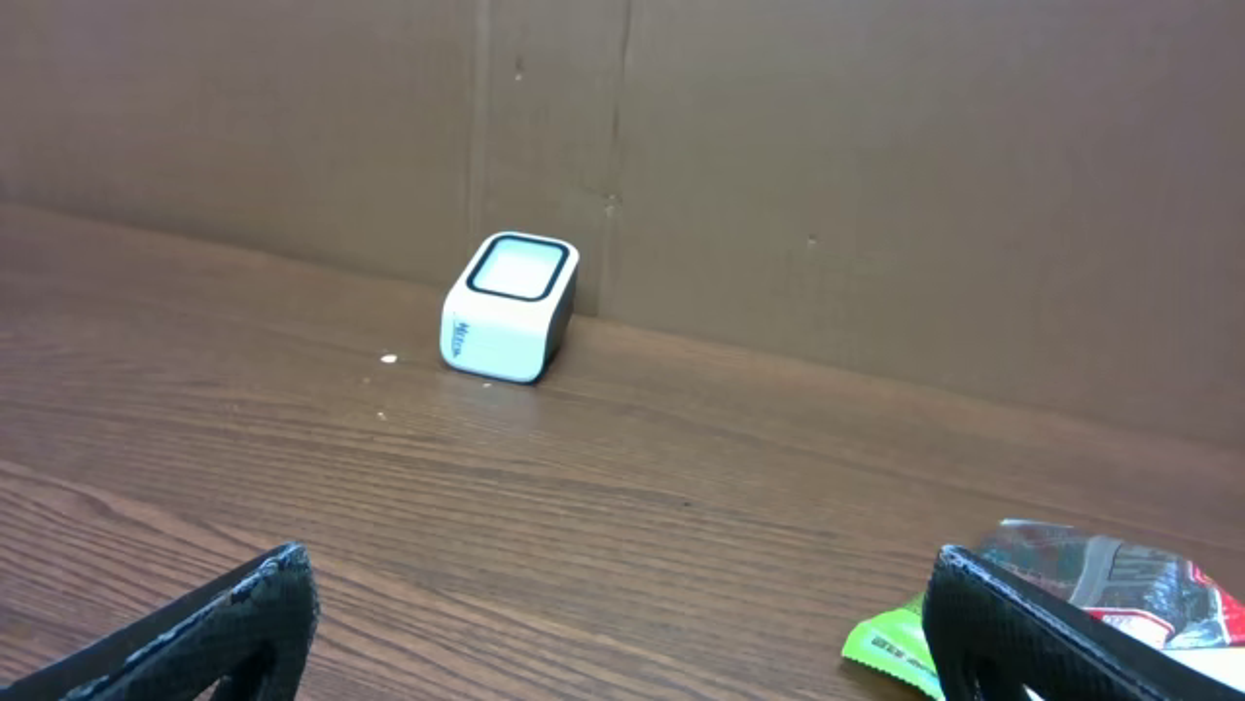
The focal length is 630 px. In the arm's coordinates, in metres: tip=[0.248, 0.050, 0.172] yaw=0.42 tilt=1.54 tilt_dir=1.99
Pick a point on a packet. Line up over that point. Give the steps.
Packet: at (1138, 587)
Going straight down, the gripper lands: below the image
Error right in the image ≈ 0.253 m
Error up in the image ≈ 0.140 m
Image right, in the arm's axes = (cos(yaw), sin(yaw)) = (cos(0.42), sin(0.42)) = (0.913, 0.408)
Image up, in the arm's axes = (-sin(yaw), cos(yaw)) = (-0.408, 0.913)
Move = error right × image right + error up × image up = 0.253 × (0.913, 0.408) + 0.140 × (-0.408, 0.913) = (0.174, 0.231) m
New position = tip + move = (0.248, 0.050) + (0.174, 0.231) = (0.422, 0.281) m
Length of the move = √(0.174² + 0.231²) = 0.289 m
Lined up before the move (within 0.02 m)? 0.289 ≥ 0.02, so no
